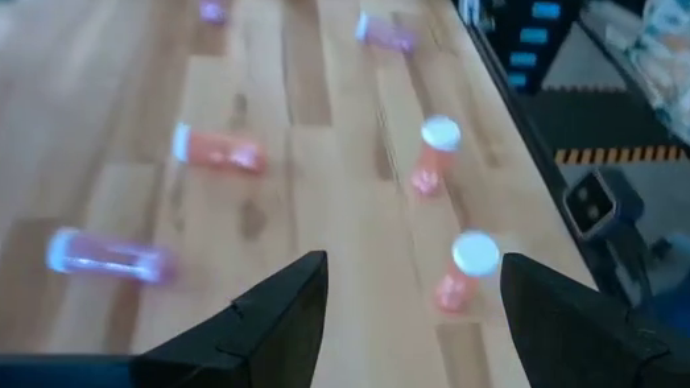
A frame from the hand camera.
Which way is the cap at [60, 240], left or right of the gripper jaws?
left
What is the projected distance from the fingertips to the salmon-red bottle at [476, 256] along the approach direction? No need to be exact.
13 cm
lateral offset of the salmon-red bottle at [476, 256] from the gripper fingers? No need to be exact.
right 4 cm
what's the forward distance to the cap at [60, 240] from the fingertips along the tool axis
No need to be exact.
13 cm
